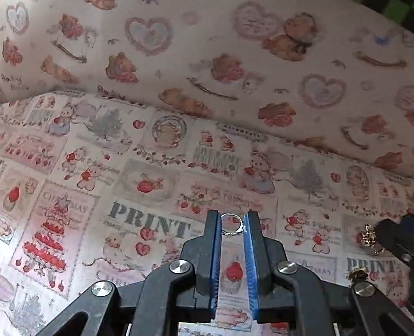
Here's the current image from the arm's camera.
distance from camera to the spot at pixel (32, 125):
19.5 centimeters
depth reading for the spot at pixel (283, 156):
20.6 centimeters
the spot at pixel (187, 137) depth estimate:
20.1 centimeters
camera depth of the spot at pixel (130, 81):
19.4 centimeters
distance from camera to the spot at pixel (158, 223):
15.9 centimeters
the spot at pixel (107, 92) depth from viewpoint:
21.1 centimeters
